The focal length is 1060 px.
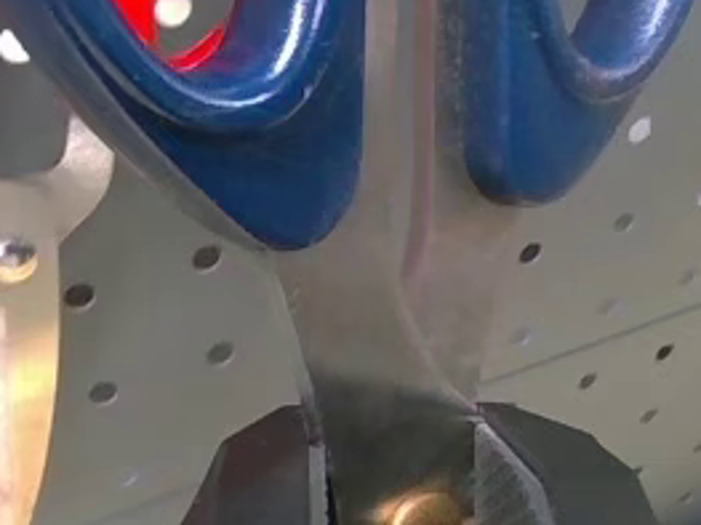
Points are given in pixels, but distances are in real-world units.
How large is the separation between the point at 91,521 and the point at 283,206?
0.158 m

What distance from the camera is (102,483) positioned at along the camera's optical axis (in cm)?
21.4

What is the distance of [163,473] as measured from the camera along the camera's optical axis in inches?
8.68

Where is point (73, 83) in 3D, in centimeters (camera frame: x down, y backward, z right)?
(-1.2, -6.9, -1.8)

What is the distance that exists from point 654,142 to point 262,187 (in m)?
0.170

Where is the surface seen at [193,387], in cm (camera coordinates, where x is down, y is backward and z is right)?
(2.5, -21.0, -3.2)

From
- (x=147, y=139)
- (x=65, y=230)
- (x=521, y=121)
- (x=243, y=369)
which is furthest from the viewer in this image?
(x=243, y=369)

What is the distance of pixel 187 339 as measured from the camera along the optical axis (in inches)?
7.94

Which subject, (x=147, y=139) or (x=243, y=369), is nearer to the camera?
(x=147, y=139)

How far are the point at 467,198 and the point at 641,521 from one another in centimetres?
3.3

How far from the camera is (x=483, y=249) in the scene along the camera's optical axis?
100 mm

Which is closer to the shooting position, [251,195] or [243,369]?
[251,195]

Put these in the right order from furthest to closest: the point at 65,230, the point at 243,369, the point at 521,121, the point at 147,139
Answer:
the point at 243,369
the point at 65,230
the point at 521,121
the point at 147,139

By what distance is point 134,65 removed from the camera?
0.227 ft

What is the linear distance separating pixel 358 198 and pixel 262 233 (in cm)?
1.1

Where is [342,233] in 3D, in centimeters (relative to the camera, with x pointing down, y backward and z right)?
(-0.2, -8.8, -0.1)

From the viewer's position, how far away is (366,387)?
0.096 meters

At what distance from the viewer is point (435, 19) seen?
90mm

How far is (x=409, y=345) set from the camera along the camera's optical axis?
0.320 feet

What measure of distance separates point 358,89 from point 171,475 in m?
0.157

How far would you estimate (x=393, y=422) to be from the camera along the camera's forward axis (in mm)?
98

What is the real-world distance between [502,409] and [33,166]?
3.08 inches
